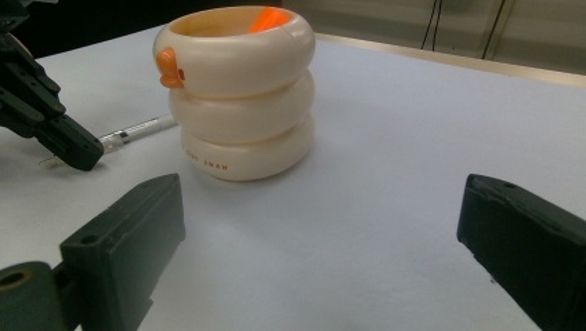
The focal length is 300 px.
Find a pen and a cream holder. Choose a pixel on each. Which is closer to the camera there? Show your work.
Pen: pixel (120, 137), depth: about 25.9 cm
Cream holder: pixel (242, 91), depth: about 17.0 cm
Compare the depths: 17.0 < 25.9
Answer: cream holder
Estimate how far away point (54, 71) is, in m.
0.42
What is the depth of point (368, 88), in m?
0.32
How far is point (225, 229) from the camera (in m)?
0.18
